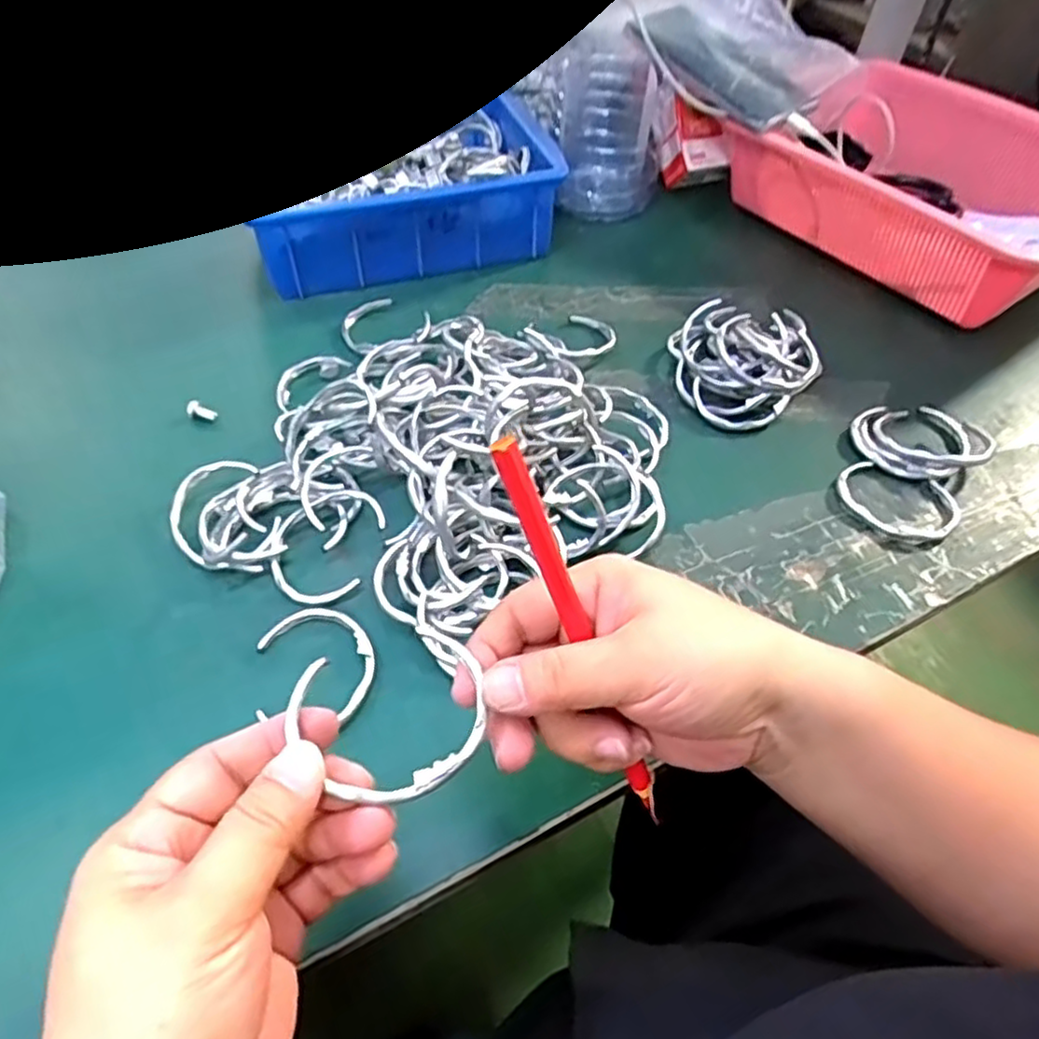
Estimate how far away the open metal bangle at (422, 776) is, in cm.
23.6
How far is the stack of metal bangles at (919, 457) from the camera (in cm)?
44.3
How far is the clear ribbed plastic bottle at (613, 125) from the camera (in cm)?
60.8
